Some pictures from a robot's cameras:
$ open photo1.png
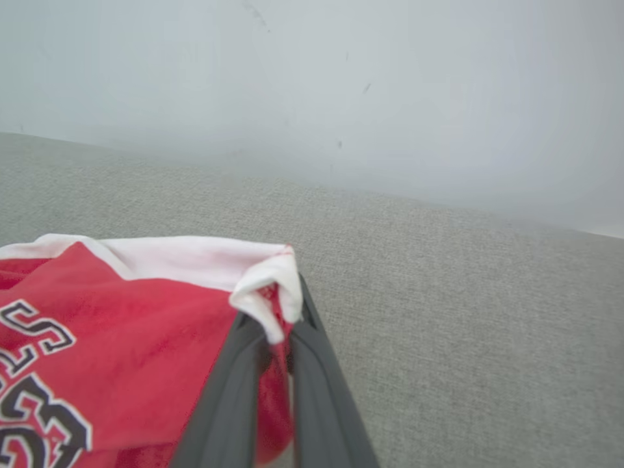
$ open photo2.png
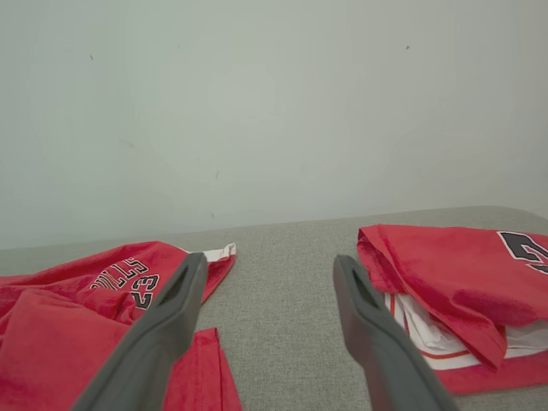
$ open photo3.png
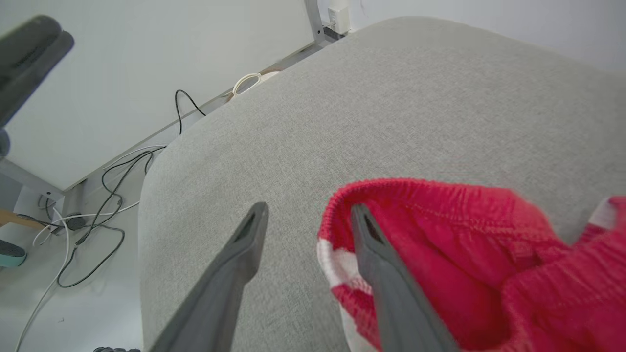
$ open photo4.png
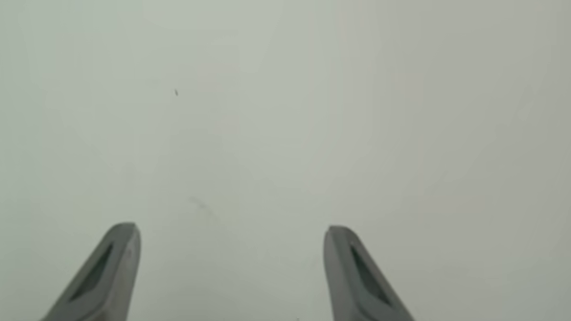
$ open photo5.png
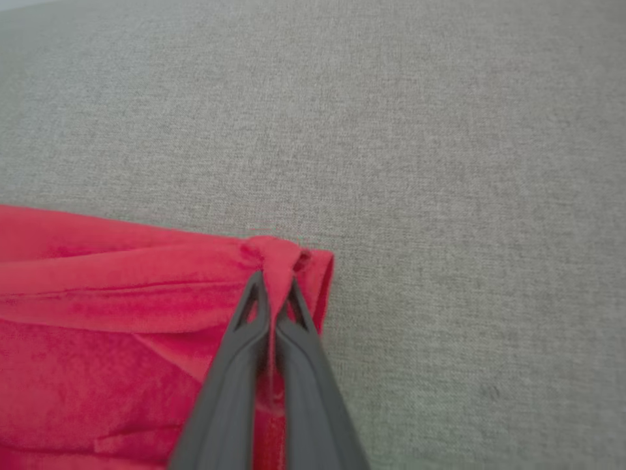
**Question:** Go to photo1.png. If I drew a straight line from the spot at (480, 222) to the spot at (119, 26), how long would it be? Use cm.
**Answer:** Close to 56.6 cm.

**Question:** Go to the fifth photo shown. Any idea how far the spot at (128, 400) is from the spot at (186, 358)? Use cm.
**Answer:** approx 2.6 cm

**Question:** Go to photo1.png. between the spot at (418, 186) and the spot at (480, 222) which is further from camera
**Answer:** The spot at (418, 186), I'd say.

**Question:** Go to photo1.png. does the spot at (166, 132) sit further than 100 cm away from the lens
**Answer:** No

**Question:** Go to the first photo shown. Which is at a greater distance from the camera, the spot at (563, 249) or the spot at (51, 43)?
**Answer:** The spot at (51, 43) is the more distant one.

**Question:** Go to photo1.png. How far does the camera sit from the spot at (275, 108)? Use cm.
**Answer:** About 50.5 cm from the camera.

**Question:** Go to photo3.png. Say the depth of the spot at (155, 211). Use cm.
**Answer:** 22.8 cm from the camera.

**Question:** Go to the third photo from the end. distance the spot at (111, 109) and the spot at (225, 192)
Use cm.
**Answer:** I'd say 72.8 cm.

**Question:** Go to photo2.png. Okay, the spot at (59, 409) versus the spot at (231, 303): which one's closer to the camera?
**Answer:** It's the spot at (59, 409).

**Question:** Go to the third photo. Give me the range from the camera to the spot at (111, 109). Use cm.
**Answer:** 68.4 cm, roughly.

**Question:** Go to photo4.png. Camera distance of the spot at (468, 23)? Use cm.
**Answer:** I'd say 56.7 cm.

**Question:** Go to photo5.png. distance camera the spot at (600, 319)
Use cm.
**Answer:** 12.5 cm or so.

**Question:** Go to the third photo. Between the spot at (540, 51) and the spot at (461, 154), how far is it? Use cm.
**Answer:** Roughly 17.4 cm.

